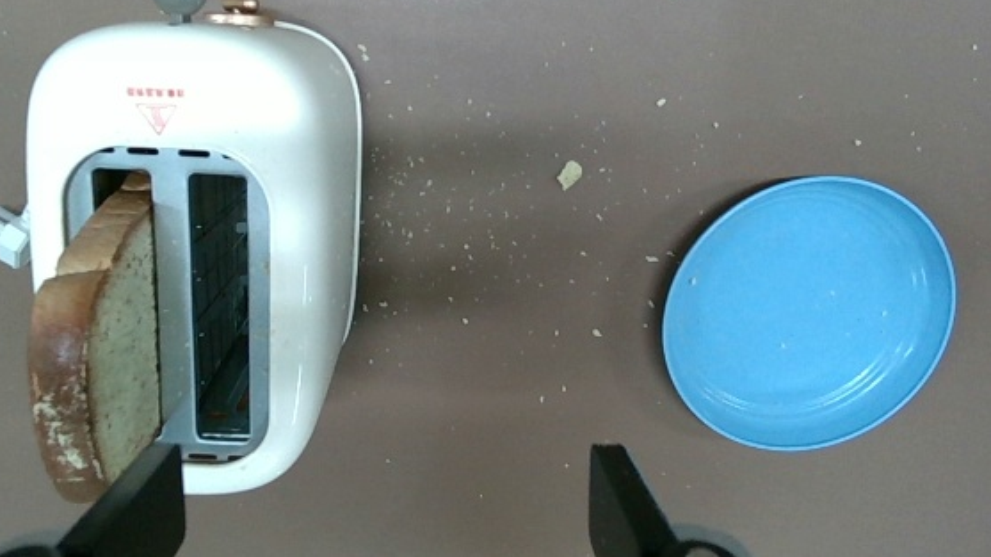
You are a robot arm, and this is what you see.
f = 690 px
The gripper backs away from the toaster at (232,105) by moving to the right.
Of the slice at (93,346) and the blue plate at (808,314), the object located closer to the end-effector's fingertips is the slice.
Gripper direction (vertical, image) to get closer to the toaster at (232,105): up.
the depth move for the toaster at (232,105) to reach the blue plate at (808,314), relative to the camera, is farther
